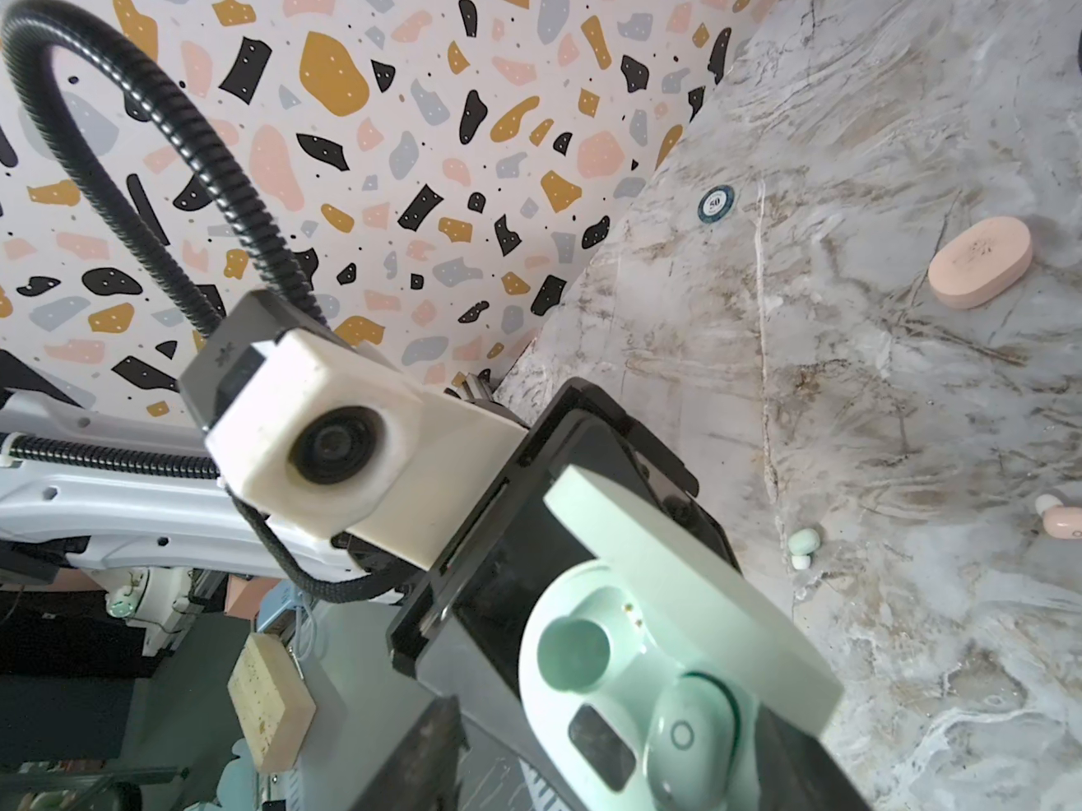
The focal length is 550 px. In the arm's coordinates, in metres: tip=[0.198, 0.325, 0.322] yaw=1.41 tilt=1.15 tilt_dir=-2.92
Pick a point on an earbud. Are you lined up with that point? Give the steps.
Earbud: pixel (1067, 522)
Where the gripper would land if it went straight down: (645, 728)
Offset right in the image ≈ 0.081 m
Offset up in the image ≈ 0.097 m
Image right, in the arm's axes = (cos(yaw), sin(yaw)) = (cos(1.41), sin(1.41)) = (0.160, 0.987)
Image up, in the arm's axes = (-sin(yaw), cos(yaw)) = (-0.987, 0.160)
Move = offset right × image right + offset up × image up = 0.081 × (0.160, 0.987) + 0.097 × (-0.987, 0.160) = (-0.083, 0.095) m
Target = tip + move = (0.198, 0.325) + (-0.083, 0.095) = (0.115, 0.420) m
Length of the move = √((-0.083)² + 0.095²) = 0.126 m
Lined up (within 0.02 m)? 0.126 ≥ 0.02, so no
